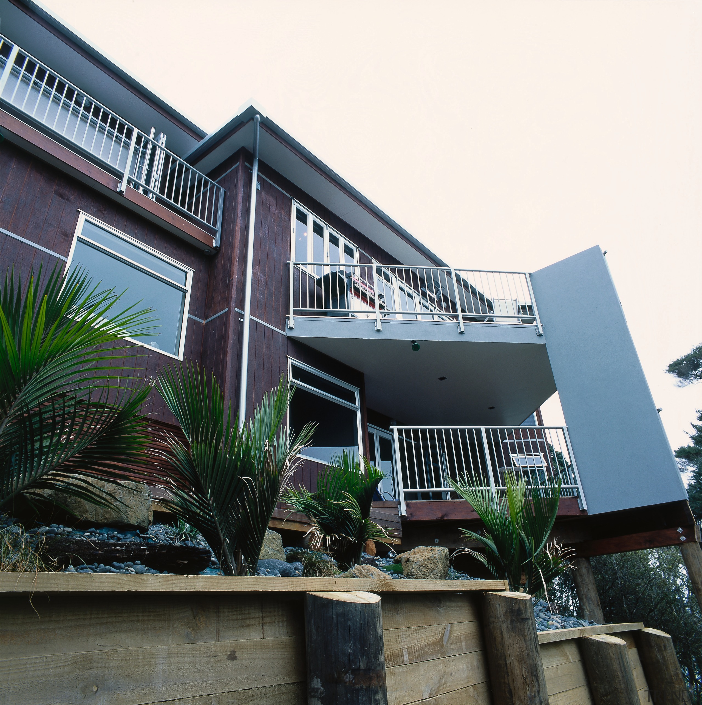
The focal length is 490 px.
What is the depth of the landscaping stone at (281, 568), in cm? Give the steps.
Endpoints: (256, 572), (300, 573)
Actual size ≈ 34.1 cm
Apparent size = √((300 − 256)² + (573 − 572)²) = 44 px
Distance = focal length × actual size ÷ apparent size = 490 × 34.1 ÷ 44 = 379.8 cm
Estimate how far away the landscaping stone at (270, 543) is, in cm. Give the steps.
Endpoints: (269, 529), (269, 559)
Actual size ≈ 25.9 cm
Apparent size = 559 − 529 = 30 px
Distance = focal length × actual size ÷ apparent size = 490 × 25.9 ÷ 30 = 423.0 cm
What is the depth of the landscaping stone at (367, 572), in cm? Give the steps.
Endpoints: (335, 576), (391, 578)
Actual size ≈ 39.0 cm
Apparent size = √((391 − 335)² + (578 − 576)²) = 56 px
Distance = focal length × actual size ÷ apparent size = 490 × 39.0 ÷ 56 = 341.2 cm
